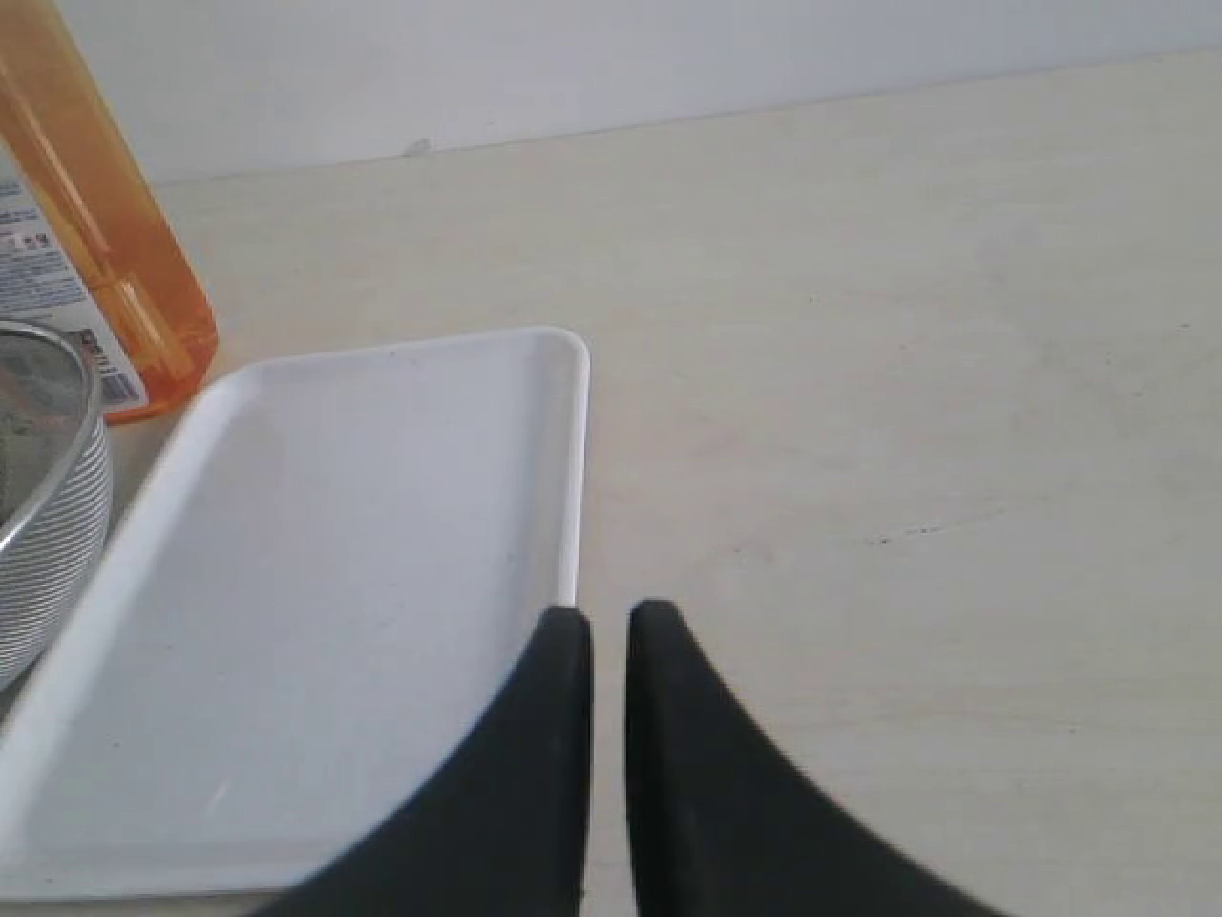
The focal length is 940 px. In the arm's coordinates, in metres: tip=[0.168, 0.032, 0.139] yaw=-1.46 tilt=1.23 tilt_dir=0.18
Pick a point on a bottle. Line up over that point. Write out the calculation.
Bottle: at (96, 230)
Spot straight below the gripper: below the picture
Error right in the picture ≈ -0.240 m
Error up in the picture ≈ 0.305 m
Picture right, in the arm's axes = (cos(yaw), sin(yaw)) = (cos(-1.46), sin(-1.46)) = (0.111, -0.994)
Picture up, in the arm's axes = (-sin(yaw), cos(yaw)) = (0.994, 0.111)
Move = error right × picture right + error up × picture up = -0.240 × (0.111, -0.994) + 0.305 × (0.994, 0.111) = (0.277, 0.272) m
Goal = tip + move = (0.168, 0.032) + (0.277, 0.272) = (0.445, 0.304) m
Length of the move = √(0.277² + 0.272²) = 0.388 m
Lined up before moving (within 0.02 m)? 0.388 ≥ 0.02, so no
